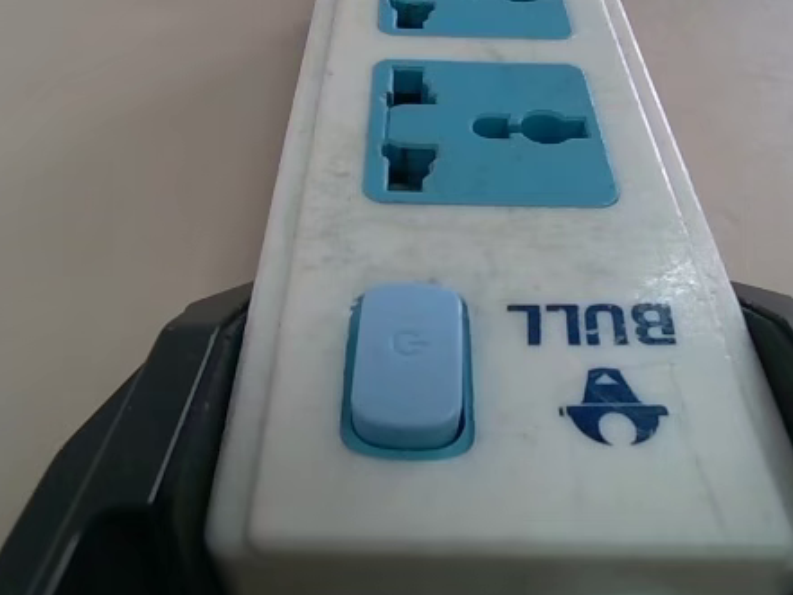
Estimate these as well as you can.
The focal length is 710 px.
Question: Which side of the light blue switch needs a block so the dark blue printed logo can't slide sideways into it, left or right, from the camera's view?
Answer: right

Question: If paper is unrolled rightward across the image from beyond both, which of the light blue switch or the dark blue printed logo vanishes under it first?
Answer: the light blue switch

